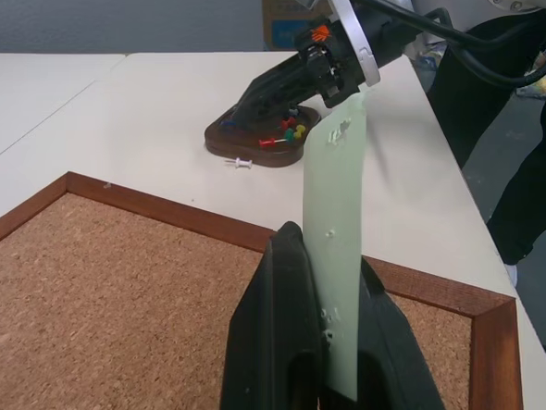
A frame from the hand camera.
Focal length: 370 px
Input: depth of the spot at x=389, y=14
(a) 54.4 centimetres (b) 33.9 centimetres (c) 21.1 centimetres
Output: (c) 21.1 centimetres
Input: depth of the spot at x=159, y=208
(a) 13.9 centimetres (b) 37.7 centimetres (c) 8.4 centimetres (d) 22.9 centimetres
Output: (d) 22.9 centimetres
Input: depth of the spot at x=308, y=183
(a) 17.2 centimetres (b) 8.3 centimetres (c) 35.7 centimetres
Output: (b) 8.3 centimetres
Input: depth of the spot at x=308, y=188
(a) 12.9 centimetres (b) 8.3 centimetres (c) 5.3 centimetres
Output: (b) 8.3 centimetres
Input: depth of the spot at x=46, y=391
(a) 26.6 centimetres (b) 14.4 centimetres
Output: (b) 14.4 centimetres
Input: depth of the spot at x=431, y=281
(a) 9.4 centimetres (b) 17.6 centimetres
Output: (b) 17.6 centimetres
